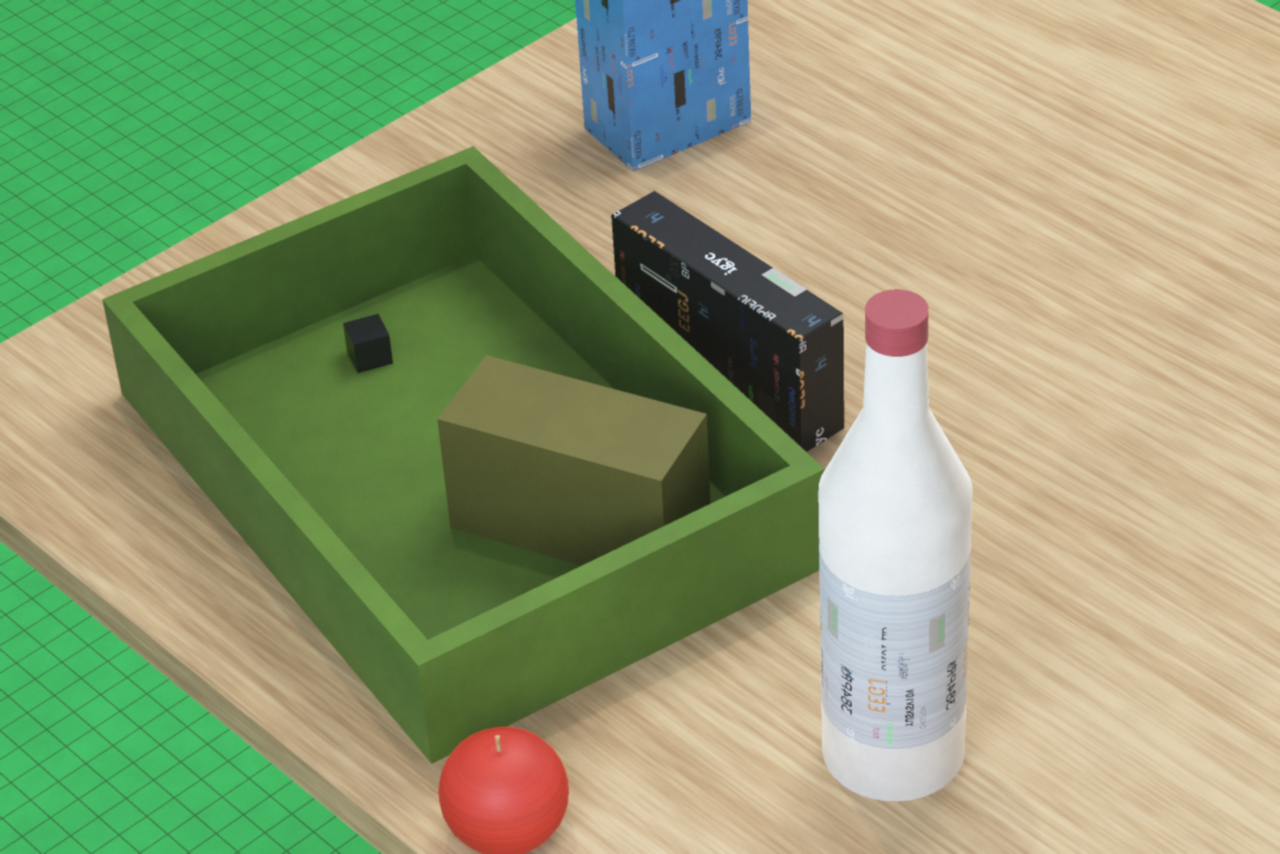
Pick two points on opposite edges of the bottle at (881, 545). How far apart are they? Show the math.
Real size ≈ 7.5 cm
Edges: (819, 545), (970, 545)
Size in the image = 970 − 819 = 151 px
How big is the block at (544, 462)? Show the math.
Real size ≈ 15.5 cm
Edges: (439, 435), (704, 505)
Size in the image = √((704 − 439)² + (505 − 435)²) = 274 px
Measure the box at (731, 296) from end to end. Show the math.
Real size ≈ 17.9 cm
Edges: (631, 204), (843, 400)
Size in the image = √((843 − 631)² + (400 − 204)²) = 289 px
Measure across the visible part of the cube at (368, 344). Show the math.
Real size ≈ 3.2 cm
Edges: (361, 318), (375, 368)
Size in the image = √((375 − 361)² + (368 − 318)²) = 52 px
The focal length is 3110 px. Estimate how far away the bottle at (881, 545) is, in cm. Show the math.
Distance = focal length × real size / size in the image = 3110 × 7.5 / 151 = 154.5 cm
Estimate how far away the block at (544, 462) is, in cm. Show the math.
Distance = focal length × real size / size in the image = 3110 × 15.5 / 274 = 175.9 cm
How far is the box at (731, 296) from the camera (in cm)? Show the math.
Distance = focal length × real size / size in the image = 3110 × 17.9 / 289 = 192.6 cm
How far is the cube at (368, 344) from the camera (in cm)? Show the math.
Distance = focal length × real size / size in the image = 3110 × 3.2 / 52 = 191.4 cm
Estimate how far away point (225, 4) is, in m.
3.805
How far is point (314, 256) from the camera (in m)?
1.922
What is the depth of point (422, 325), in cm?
194.6
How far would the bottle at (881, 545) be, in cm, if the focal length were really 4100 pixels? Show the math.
Distance = focal length × real size / size in the image = 4100 × 7.5 / 151 = 203.6 cm
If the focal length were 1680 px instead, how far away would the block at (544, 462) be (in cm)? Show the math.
Distance = focal length × real size / size in the image = 1680 × 15.5 / 274 = 95.0 cm
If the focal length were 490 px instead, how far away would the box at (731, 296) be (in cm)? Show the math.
Distance = focal length × real size / size in the image = 490 × 17.9 / 289 = 30.3 cm
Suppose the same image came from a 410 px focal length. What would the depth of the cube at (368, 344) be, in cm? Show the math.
Distance = focal length × real size / size in the image = 410 × 3.2 / 52 = 25.2 cm
